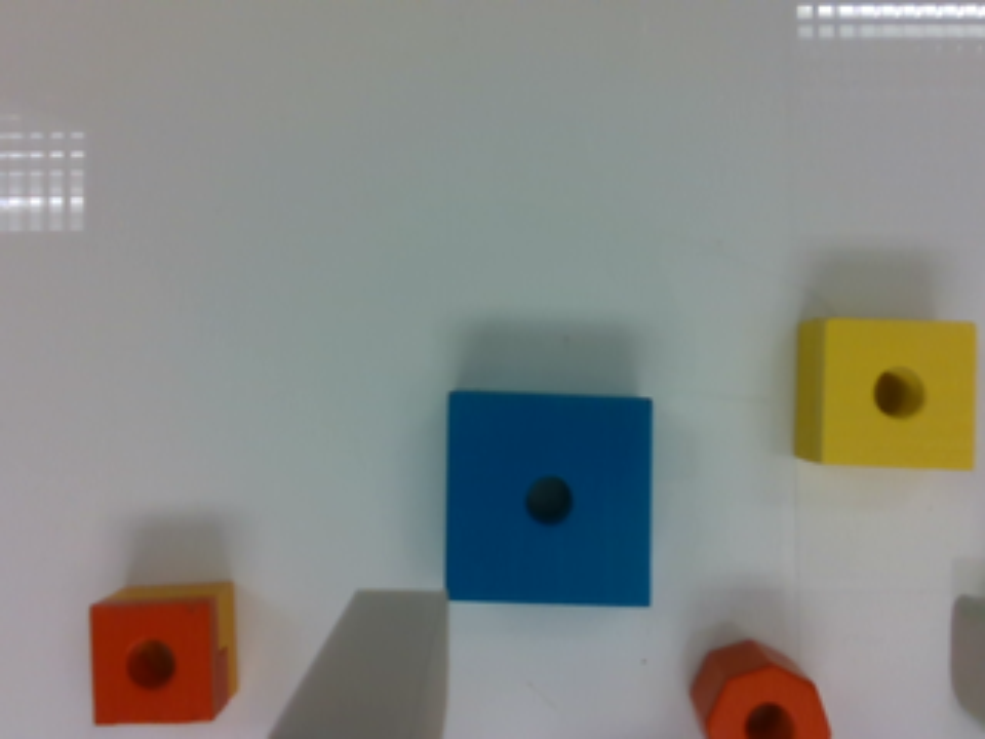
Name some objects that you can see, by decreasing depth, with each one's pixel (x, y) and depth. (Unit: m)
1. yellow block: [223, 592]; 0.334 m
2. blue block: [549, 497]; 0.331 m
3. orange cube block: [161, 654]; 0.331 m
4. yellow block: [869, 392]; 0.317 m
5. orange hexagonal block: [746, 688]; 0.315 m

